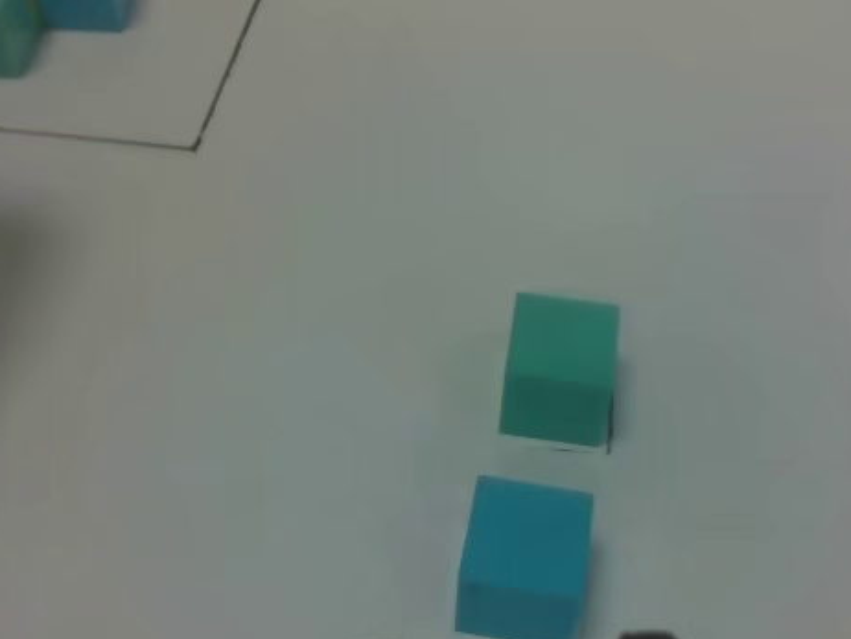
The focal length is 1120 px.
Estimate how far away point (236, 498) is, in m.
0.420
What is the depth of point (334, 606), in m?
0.394
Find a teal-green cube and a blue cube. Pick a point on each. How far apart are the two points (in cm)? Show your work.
Teal-green cube: at (560, 365), depth ≈ 41.4 cm
Blue cube: at (524, 558), depth ≈ 36.4 cm
Offset in the image plane ≈ 6.7 cm
Depth offset = 41.4 - 36.4 = 5.0 cm
Straight-line distance = √(offset in the image plane² + depth offset²) = √(6.7² + 5.0²) = 8.4 cm
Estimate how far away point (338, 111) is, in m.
0.567
